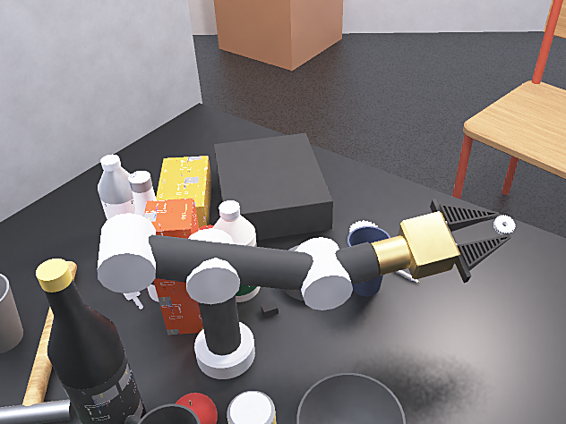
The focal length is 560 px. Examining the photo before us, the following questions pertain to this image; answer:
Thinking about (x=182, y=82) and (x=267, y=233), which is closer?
(x=267, y=233)

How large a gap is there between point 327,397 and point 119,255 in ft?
1.091

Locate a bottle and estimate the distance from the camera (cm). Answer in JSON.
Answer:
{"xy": [89, 358], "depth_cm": 60.8}

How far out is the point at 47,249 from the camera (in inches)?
40.60

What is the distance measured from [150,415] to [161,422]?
26 mm

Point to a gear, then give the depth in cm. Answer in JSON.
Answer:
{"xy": [507, 222], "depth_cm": 76.1}

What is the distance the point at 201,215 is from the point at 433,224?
0.442 m

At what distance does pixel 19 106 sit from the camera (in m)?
1.041

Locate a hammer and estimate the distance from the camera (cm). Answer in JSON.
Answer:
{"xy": [34, 392], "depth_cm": 77.5}

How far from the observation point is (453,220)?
2.480ft

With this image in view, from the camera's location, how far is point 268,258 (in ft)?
2.303

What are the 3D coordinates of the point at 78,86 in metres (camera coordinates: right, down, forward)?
(-0.403, -0.248, 1.126)

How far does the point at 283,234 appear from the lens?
1.031 metres

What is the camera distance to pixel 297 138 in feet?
3.815

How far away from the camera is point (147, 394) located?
2.604 feet

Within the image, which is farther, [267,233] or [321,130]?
[321,130]

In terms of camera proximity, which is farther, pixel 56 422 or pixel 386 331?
pixel 386 331

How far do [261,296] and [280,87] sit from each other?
2.058 metres

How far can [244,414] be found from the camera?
61.6 cm

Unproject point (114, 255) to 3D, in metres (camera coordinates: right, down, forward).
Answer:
(-0.187, 0.048, 0.631)
